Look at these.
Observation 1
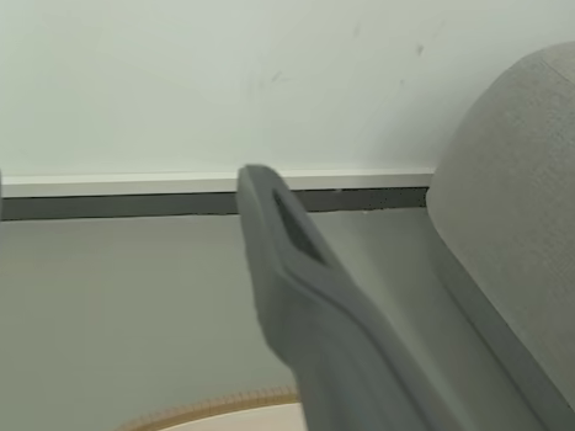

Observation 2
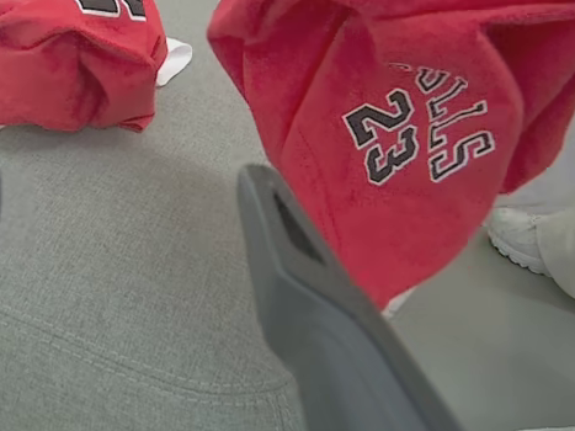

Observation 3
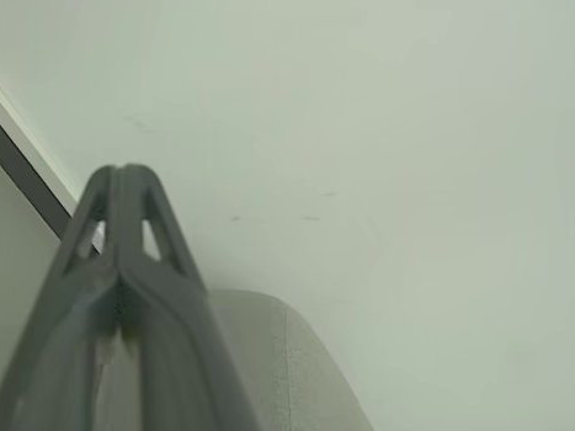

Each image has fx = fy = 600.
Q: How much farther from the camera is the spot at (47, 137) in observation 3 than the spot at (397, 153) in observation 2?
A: 17.7 inches
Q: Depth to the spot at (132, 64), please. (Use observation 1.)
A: 25.8 inches
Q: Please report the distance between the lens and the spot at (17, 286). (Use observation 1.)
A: 26.0 inches
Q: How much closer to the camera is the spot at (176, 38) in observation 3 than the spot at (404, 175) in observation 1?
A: 10.0 inches
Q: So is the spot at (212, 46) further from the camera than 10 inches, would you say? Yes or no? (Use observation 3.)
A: Yes
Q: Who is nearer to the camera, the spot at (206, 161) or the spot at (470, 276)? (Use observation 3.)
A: The spot at (206, 161)
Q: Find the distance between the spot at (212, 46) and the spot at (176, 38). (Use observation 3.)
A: 1.6 inches
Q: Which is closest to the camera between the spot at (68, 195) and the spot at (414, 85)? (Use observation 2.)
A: The spot at (414, 85)
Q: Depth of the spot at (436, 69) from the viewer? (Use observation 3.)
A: 27.7 inches
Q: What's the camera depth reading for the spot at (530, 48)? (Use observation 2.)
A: 9.2 inches
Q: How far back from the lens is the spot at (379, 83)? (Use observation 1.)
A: 31.1 inches
